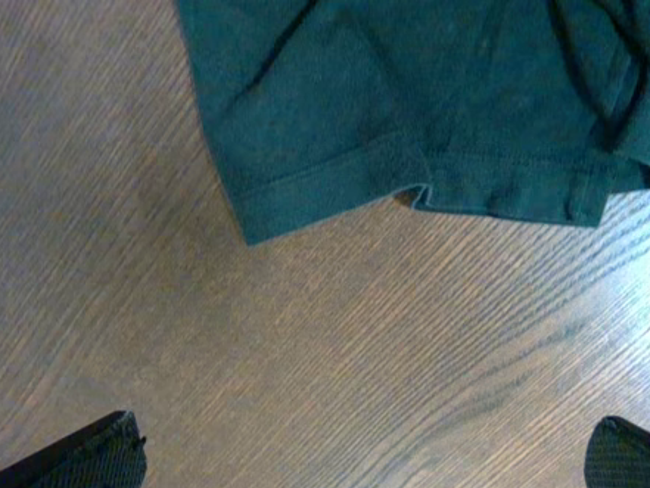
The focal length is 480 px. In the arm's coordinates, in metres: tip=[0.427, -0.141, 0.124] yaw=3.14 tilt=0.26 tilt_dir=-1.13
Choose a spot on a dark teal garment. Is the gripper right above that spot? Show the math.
Dark teal garment: at (521, 108)
Spot straight below the gripper: (397, 286)
Error right in the picture ≈ 0.050 m
Error up in the picture ≈ 0.078 m
Picture right, in the arm's axes = (cos(yaw), sin(yaw)) = (cos(3.14), sin(3.14)) = (-1.000, 0.002)
Picture up, in the arm's axes = (-sin(yaw), cos(yaw)) = (-0.002, -1.000)
Move = error right × picture right + error up × picture up = 0.050 × (-1.000, 0.002) + 0.078 × (-0.002, -1.000) = (-0.050, -0.078) m
Goal = tip + move = (0.427, -0.141) + (-0.050, -0.078) = (0.377, -0.219) m
Length of the move = √((-0.050)² + (-0.078)²) = 0.093 m
Lined up (within 0.02 m)? 0.093 ≥ 0.02, so no
